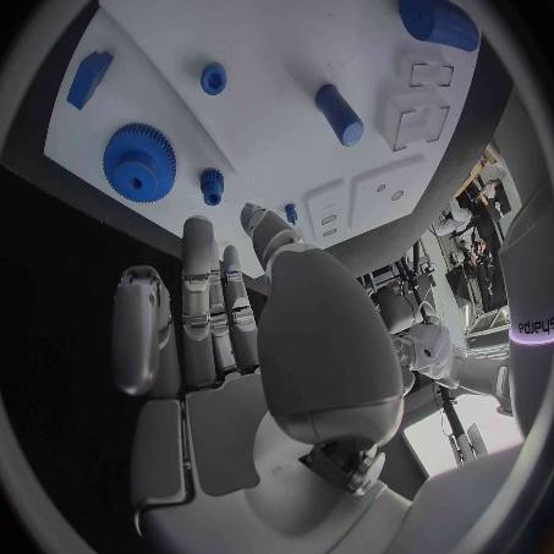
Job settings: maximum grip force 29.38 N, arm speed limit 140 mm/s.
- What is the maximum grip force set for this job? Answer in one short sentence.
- The maximum grip force is 29.38 N.
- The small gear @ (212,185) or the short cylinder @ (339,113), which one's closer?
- The short cylinder
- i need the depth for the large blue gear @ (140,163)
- 7.8 cm
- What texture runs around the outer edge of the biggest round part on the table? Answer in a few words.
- Fine, evenly spaced teeth
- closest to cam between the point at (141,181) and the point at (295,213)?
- The point at (141,181)
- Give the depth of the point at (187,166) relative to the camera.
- 11.3 cm
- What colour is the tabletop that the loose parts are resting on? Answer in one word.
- White
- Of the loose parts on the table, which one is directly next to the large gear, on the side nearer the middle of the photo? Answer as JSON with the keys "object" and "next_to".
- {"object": "small gear", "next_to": "large gear"}
